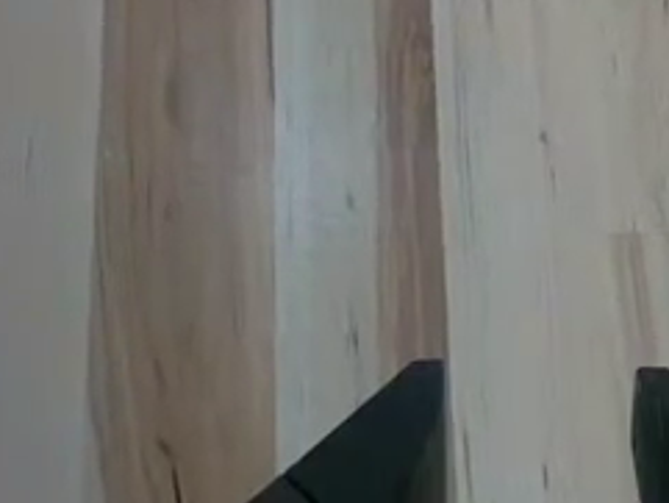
- Say the depth of the surface at (x=642, y=93).
- 256 mm or so.
- Is the surface at (x=295, y=18) less than 160 mm from the camera? True or false?
- false
- Tell me how far it is between the surface at (x=378, y=223) and the surface at (x=642, y=93).
- roughly 90 mm
